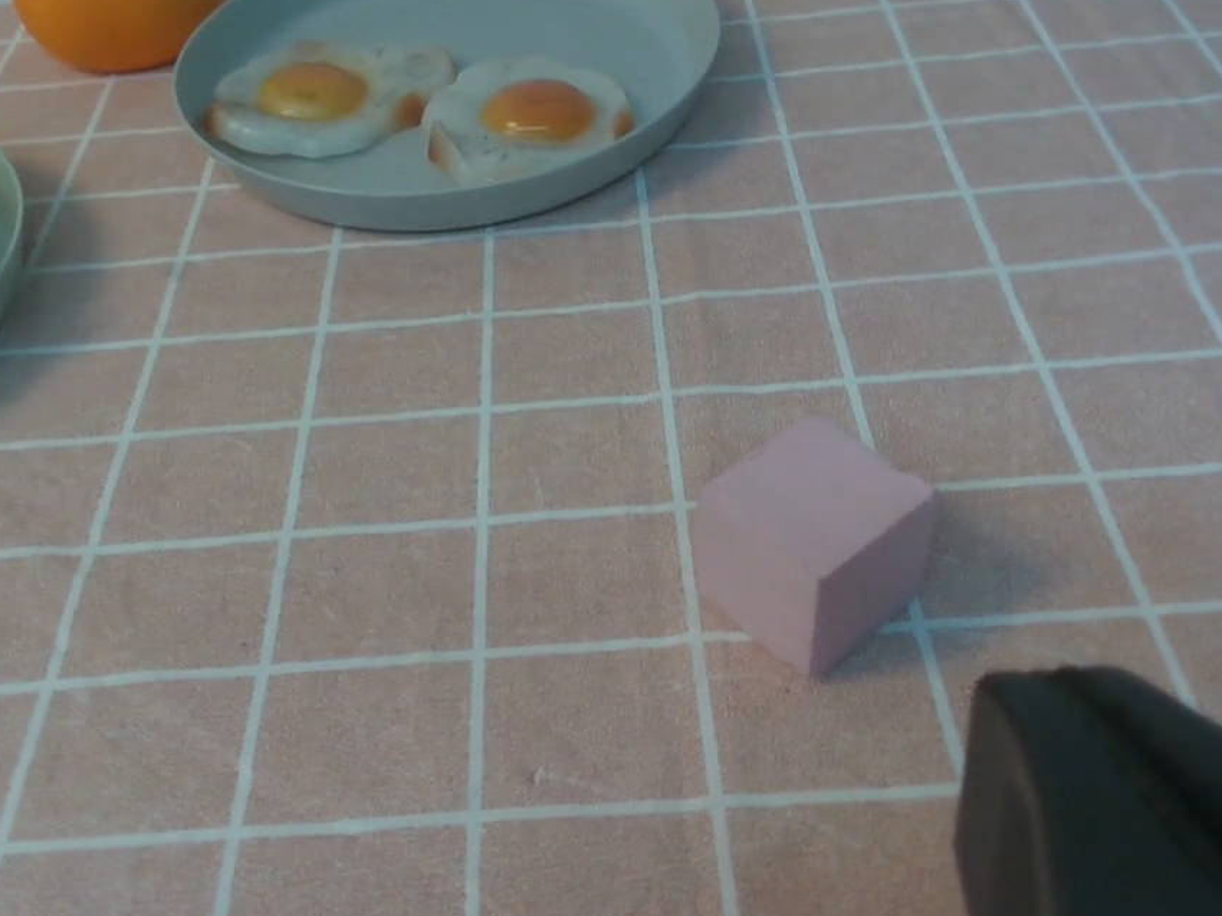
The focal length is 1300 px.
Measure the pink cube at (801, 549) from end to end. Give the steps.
Real size ≈ 5.4 cm
Endpoints: (740, 628), (876, 455)
Apparent size = sqrt((876 - 740)^2 + (628 - 455)^2) = 220 px
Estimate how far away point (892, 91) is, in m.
0.50
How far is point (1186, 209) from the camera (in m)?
0.43
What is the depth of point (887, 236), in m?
0.43
